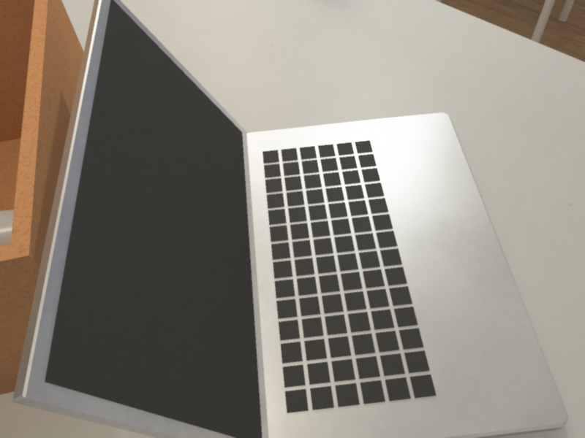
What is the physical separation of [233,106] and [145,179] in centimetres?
25.9

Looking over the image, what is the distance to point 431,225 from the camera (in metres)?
0.485

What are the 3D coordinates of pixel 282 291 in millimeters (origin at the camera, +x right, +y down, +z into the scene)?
(-8, 61, 451)

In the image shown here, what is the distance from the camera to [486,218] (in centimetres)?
48.7

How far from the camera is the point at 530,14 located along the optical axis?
215.0 cm

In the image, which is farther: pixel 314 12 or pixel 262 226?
pixel 314 12

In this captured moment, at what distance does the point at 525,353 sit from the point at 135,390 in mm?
291

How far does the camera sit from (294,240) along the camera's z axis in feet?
1.582

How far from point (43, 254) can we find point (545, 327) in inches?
14.86

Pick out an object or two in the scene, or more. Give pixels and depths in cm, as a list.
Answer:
- laptop (269, 271): 46.4 cm

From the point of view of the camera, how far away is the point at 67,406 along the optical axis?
0.247 meters

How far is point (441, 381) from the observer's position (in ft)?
1.319

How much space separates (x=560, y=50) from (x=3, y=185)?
2.049 meters

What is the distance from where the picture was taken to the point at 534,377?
40.1 cm

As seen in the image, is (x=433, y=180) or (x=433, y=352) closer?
(x=433, y=352)

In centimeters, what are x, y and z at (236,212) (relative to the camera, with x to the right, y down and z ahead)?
(-4.9, -0.5, 47.2)

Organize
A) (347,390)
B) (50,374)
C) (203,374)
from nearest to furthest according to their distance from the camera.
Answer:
(50,374) < (203,374) < (347,390)

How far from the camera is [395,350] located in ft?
1.368
